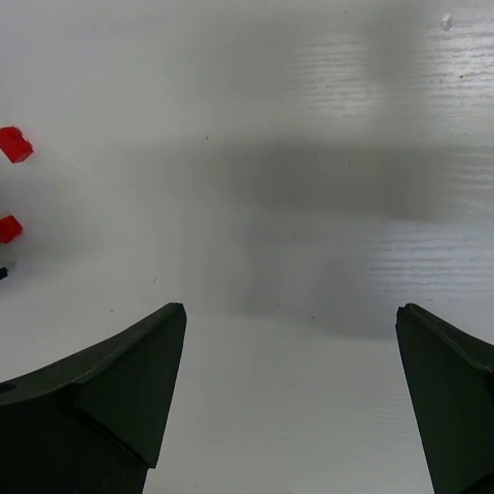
Input: How far is the tiny red plastic lego brick near (9, 139) from where the picture was taken (centimeters)? Digits only.
Output: 20.5
Input: Left of the end effector or right of it, where's the tiny red plastic lego brick near (9, 139)?
Output: left
